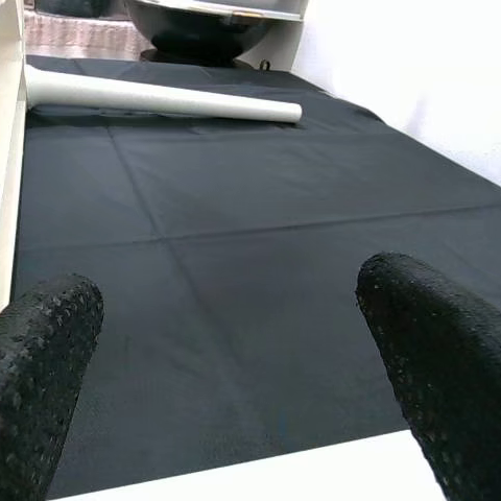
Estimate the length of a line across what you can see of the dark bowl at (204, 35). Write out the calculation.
Actual span ≈ 28.6 cm
Edges: (135, 26), (257, 43)
Apparent span = √((257 - 135)² + (43 - 26)²) = 123 px
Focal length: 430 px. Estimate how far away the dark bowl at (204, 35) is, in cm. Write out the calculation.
Distance = focal length · actual span / apparent span = 430 · 28.6 / 123 = 100.0 cm
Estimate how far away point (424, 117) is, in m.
0.668
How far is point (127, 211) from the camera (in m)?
0.369
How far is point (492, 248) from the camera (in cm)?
40.1
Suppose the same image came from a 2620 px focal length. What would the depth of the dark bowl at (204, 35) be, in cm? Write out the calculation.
Distance = focal length · actual span / apparent span = 2620 · 28.6 / 123 = 609.2 cm
